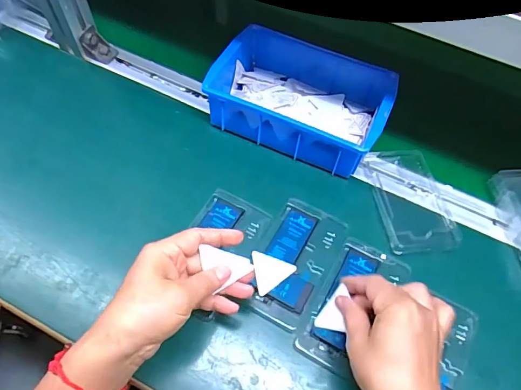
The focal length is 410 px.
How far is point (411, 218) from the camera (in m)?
0.46
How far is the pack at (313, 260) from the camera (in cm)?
42.9
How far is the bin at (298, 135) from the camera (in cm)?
50.0
